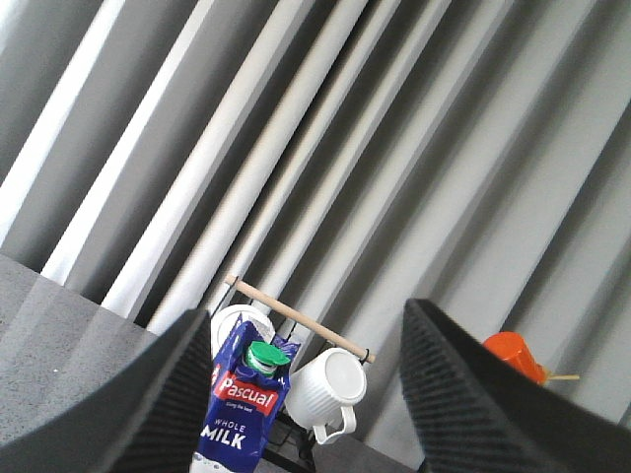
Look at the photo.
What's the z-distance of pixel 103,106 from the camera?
80.7 cm, roughly.

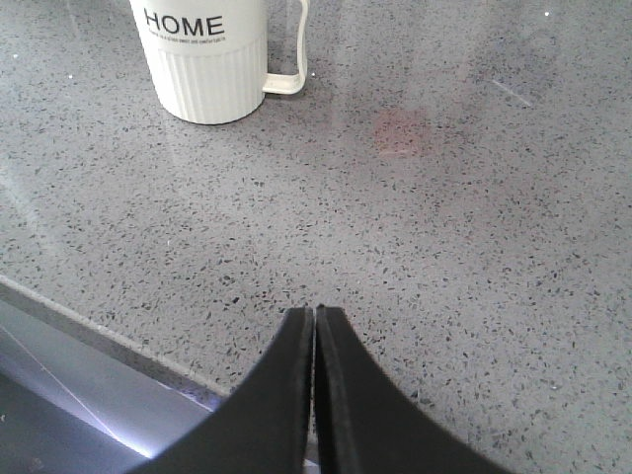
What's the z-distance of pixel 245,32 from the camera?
28.0 cm, roughly.

